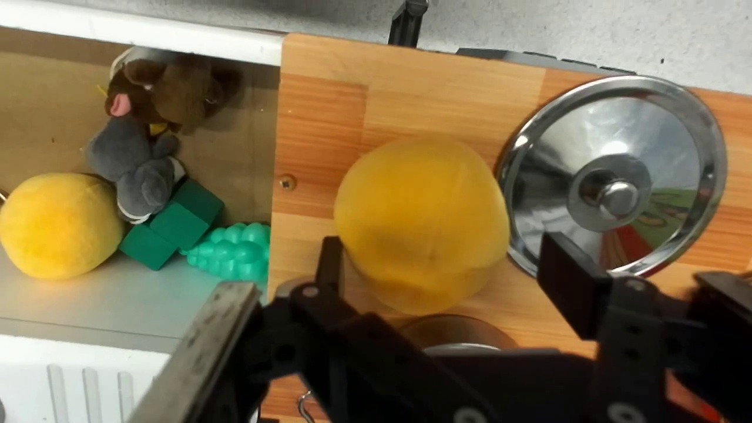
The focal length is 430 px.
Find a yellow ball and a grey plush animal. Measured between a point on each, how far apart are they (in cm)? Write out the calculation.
Yellow ball: pixel (61, 225), depth ≈ 25.2 cm
Grey plush animal: pixel (134, 163), depth ≈ 27.0 cm
Difference across the image ≈ 5.0 cm
Depth difference = 27.0 - 25.2 = 1.8 cm
Total distance = sqrt(difference across the image^2 + depth difference^2) = sqrt(5.0^2 + 1.8^2) = 5.3 cm
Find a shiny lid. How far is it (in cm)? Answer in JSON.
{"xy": [612, 169], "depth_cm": 17.5}
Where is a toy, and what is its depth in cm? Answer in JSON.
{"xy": [171, 89], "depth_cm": 24.0}
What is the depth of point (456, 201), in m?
0.142
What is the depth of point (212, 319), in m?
0.100
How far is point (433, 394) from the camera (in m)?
0.071
